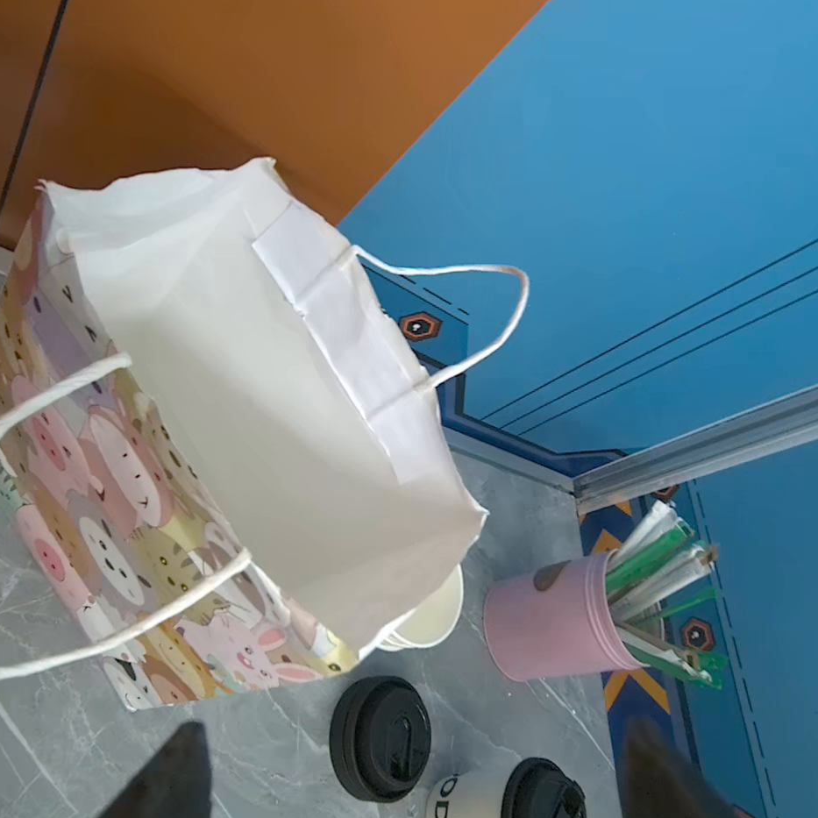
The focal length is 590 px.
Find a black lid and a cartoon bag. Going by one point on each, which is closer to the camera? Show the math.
Black lid: at (378, 731), depth ≈ 47.9 cm
Cartoon bag: at (185, 552), depth ≈ 25.5 cm
Compare the depths: 25.5 < 47.9
Closer to the camera: cartoon bag
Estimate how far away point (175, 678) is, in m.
0.33
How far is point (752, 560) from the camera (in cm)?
73.6
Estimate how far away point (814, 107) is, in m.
0.39
